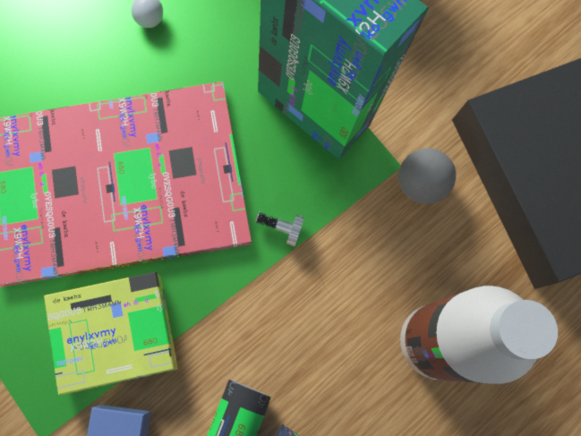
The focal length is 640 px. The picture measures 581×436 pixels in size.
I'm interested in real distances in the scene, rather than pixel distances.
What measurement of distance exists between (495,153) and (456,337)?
172mm

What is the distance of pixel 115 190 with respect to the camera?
48.7 cm

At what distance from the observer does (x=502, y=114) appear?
1.611ft

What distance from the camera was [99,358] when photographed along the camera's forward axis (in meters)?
0.442

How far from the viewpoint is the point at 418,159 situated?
0.480 meters

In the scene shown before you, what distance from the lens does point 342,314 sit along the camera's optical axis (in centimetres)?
49.0

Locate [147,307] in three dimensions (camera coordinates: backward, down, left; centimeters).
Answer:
(-45.2, 6.4, 10.3)

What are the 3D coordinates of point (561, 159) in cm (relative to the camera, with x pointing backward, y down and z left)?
(-48.5, -4.3, -20.0)

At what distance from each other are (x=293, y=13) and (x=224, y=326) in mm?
234

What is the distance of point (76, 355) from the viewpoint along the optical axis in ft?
1.446

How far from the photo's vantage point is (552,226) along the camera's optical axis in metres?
0.473

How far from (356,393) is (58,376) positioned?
0.217 meters

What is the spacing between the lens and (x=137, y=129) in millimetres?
499

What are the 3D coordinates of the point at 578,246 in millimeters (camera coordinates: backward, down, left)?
(-471, 21, -206)

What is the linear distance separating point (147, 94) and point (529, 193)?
0.302 m

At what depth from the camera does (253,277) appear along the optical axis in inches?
19.33

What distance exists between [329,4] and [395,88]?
197mm
